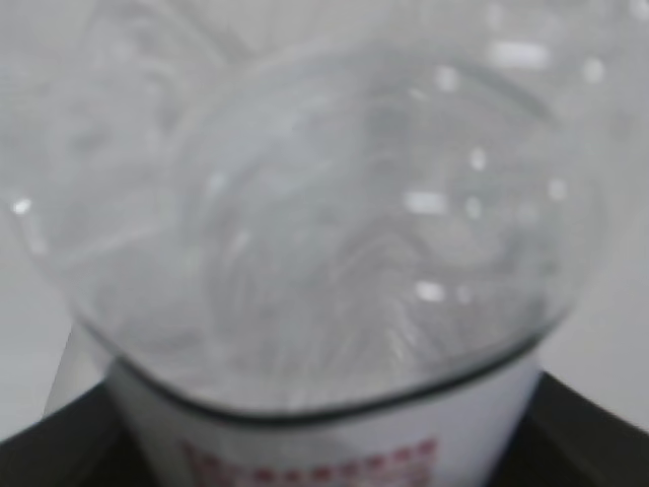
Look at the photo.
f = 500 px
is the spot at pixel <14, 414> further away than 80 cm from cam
No.

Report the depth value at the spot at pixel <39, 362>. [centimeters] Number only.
36.6

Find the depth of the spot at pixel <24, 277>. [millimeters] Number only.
344

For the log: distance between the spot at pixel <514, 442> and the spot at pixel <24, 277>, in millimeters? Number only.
356

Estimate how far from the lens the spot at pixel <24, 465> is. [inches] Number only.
2.4

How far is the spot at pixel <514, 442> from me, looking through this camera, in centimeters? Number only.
7.6

